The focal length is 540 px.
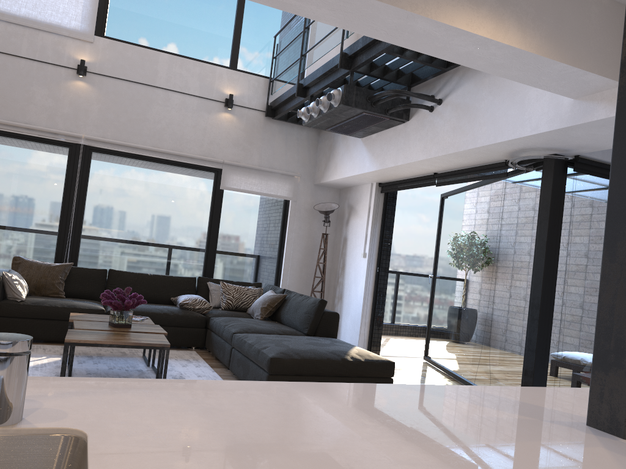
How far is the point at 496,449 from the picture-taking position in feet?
3.24

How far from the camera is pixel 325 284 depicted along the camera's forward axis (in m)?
7.34

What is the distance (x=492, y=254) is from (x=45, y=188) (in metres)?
4.84

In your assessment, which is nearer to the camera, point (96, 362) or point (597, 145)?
point (597, 145)

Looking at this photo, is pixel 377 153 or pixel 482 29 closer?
pixel 482 29

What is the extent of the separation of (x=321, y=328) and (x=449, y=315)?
1.81m

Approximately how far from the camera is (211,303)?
6.02m

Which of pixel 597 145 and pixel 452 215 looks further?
pixel 452 215

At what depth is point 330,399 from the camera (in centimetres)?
122

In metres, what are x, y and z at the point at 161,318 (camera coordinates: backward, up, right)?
(-5.31, -0.74, -1.48)

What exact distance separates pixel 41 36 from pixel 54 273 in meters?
2.67

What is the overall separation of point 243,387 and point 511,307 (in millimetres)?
3854

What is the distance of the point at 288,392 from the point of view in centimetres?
124

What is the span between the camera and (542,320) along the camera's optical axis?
4.12 m

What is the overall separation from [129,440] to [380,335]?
5.88 meters

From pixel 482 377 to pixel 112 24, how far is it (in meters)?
5.60

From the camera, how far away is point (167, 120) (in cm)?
651

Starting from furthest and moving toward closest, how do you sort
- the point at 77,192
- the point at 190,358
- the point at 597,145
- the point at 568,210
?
the point at 77,192 → the point at 190,358 → the point at 568,210 → the point at 597,145

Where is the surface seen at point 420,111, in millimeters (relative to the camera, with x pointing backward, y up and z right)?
(-5039, 1223, 1003)

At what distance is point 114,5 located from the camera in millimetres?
6324

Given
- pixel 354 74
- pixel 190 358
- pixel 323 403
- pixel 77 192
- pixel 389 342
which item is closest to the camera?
pixel 323 403

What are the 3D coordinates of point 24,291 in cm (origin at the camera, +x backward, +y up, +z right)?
(-495, -45, -264)

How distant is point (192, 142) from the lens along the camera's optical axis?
21.7 feet
